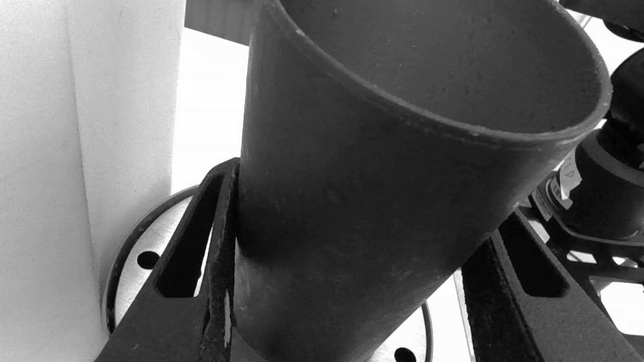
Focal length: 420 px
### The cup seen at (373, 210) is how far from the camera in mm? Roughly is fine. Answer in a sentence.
It's roughly 84 millimetres from the lens.

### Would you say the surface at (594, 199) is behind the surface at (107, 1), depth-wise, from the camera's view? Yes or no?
yes

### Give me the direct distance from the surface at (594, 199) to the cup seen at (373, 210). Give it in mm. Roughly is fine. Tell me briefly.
363 millimetres or so.

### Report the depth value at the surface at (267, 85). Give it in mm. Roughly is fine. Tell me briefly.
Roughly 84 millimetres.

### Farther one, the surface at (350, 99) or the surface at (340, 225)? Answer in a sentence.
The surface at (340, 225) is farther.

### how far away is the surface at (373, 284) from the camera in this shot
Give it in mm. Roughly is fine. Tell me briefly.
Roughly 106 millimetres from the viewpoint.

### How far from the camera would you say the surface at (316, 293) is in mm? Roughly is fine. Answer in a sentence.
The depth is 113 millimetres.

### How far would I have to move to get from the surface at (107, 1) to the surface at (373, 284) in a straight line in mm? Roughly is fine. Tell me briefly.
Somewhere around 91 millimetres.

